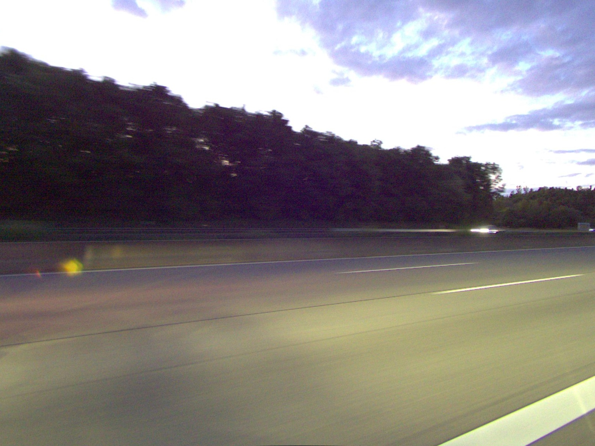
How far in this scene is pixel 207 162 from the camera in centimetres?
3979

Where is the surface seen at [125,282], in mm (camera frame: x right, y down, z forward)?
(-4127, 1377, 8832)

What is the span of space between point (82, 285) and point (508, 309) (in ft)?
29.1

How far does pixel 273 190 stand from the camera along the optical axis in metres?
42.5

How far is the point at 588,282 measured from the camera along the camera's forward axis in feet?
32.3

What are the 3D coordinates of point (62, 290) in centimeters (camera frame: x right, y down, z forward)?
(-495, 137, 779)

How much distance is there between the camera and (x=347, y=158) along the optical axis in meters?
46.9

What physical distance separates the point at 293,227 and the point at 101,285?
34706 millimetres

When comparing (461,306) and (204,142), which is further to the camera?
(204,142)

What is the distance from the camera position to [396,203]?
53.2 meters

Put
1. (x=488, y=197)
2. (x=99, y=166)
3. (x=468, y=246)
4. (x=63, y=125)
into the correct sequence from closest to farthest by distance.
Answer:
(x=468, y=246), (x=63, y=125), (x=99, y=166), (x=488, y=197)

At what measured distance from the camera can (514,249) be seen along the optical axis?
22357 millimetres

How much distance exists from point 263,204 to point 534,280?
33099 mm

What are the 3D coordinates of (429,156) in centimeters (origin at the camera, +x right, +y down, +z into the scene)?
(2114, -1023, 5850)

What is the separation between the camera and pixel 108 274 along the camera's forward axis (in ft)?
33.6

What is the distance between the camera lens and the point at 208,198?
38.9 m

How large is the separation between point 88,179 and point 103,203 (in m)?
2.39

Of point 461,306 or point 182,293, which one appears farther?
point 182,293

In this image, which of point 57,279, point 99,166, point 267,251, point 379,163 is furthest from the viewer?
point 379,163

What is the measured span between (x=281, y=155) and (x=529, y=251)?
27.3 meters

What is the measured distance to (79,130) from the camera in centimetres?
3154

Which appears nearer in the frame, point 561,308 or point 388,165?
point 561,308

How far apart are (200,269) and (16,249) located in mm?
5159
